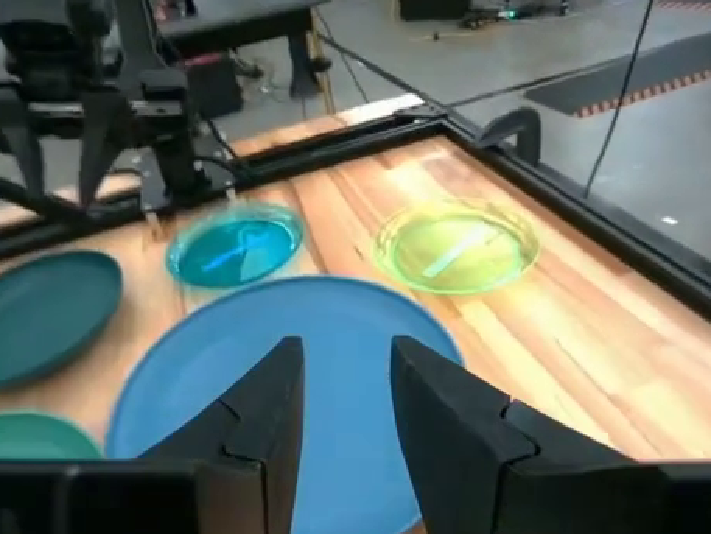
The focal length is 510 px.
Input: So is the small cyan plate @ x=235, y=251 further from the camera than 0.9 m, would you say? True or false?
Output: False
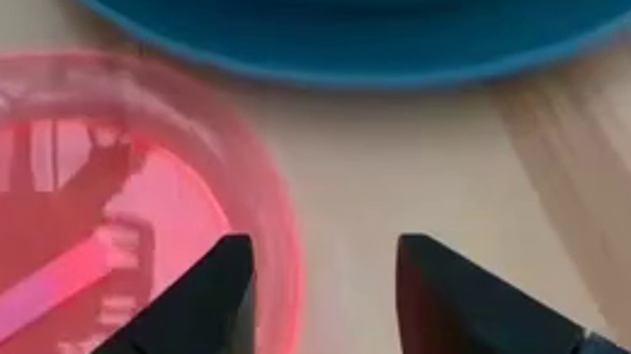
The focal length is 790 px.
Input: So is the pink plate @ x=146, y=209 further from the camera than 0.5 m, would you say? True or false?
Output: False
